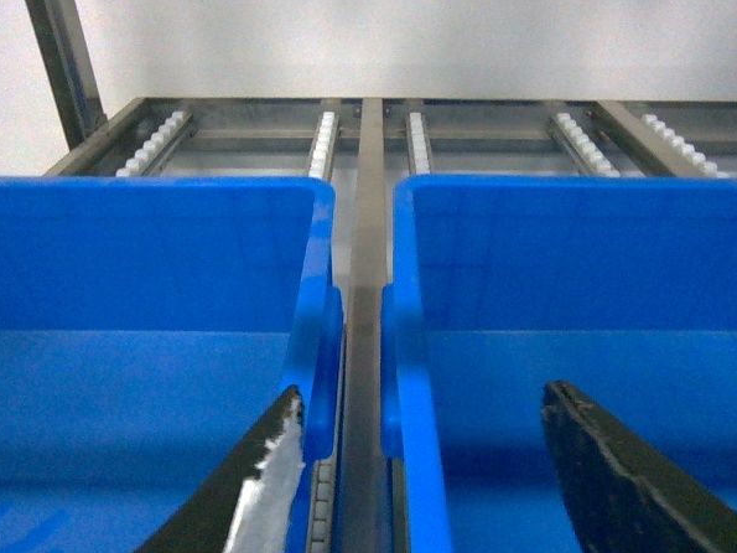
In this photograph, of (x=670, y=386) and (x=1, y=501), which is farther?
(x=670, y=386)

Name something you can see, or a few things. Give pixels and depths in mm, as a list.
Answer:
- steel divider (369, 226): 603 mm

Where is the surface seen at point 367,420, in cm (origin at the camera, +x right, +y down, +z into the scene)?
(-0.1, 11.1, 38.2)

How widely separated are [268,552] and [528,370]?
1.279 ft

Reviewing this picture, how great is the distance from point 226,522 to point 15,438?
0.43 metres

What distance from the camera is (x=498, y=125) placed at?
3.263ft

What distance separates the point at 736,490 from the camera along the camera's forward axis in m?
0.36

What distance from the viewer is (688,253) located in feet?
1.35

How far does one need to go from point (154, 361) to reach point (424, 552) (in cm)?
34.8

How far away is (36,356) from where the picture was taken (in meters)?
0.45

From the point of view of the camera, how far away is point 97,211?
1.280 feet

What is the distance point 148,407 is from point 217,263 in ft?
0.43

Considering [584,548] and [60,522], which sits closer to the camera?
[584,548]

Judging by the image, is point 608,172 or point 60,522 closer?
point 60,522

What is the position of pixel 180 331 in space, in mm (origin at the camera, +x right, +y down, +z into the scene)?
(-173, 51, 468)

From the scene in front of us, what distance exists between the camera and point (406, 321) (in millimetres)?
258

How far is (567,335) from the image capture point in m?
0.46

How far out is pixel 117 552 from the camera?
1.078 feet
